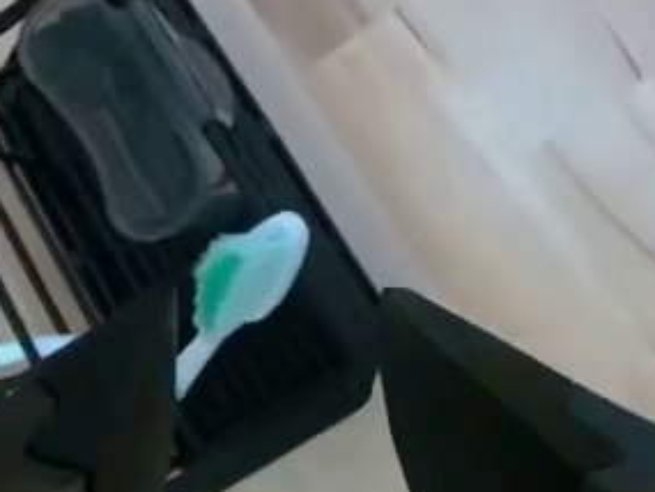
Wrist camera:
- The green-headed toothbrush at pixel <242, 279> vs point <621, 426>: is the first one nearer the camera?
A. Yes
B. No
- B
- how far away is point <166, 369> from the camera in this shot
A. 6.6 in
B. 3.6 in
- B
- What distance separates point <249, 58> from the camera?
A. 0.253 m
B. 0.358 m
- A
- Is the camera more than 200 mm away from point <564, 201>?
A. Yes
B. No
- A
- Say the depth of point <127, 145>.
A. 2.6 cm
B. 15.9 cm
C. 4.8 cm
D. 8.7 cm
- B
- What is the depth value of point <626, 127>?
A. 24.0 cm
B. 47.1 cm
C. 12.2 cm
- A
